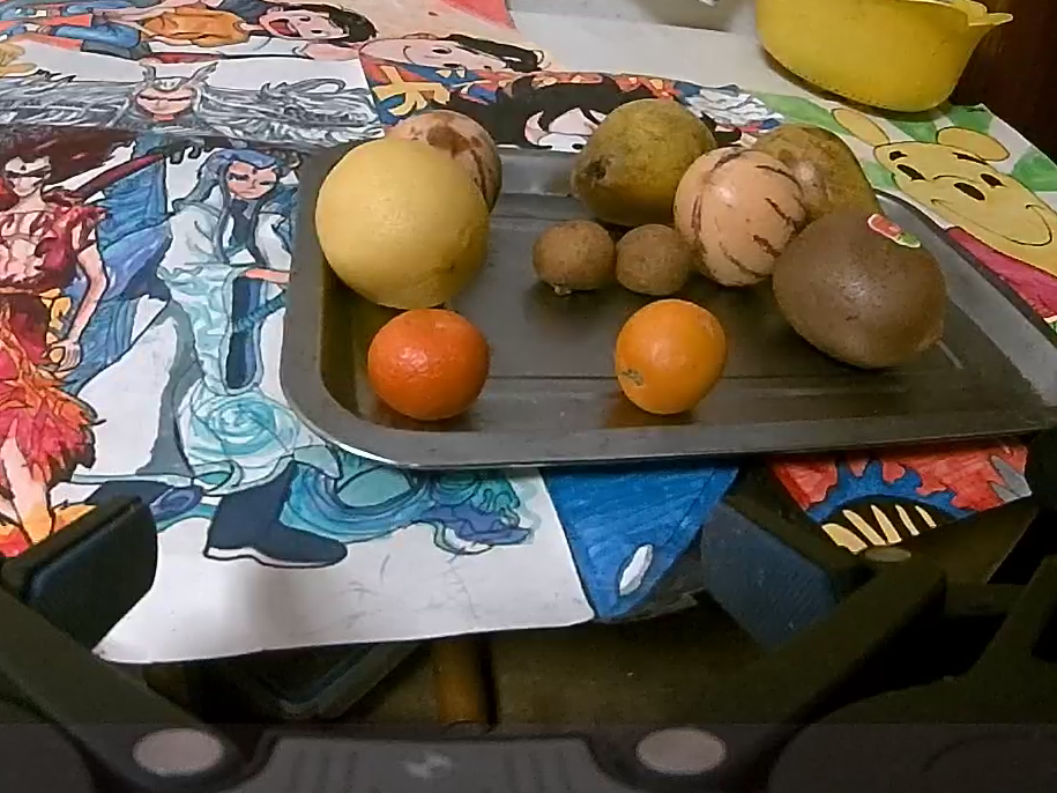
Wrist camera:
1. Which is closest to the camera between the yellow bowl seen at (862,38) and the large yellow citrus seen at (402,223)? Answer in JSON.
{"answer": "large yellow citrus"}
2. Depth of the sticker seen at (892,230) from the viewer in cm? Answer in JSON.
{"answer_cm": 27.3}
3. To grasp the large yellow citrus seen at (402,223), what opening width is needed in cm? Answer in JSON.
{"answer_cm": 5.7}
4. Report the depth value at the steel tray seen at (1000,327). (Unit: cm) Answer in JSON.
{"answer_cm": 31.0}
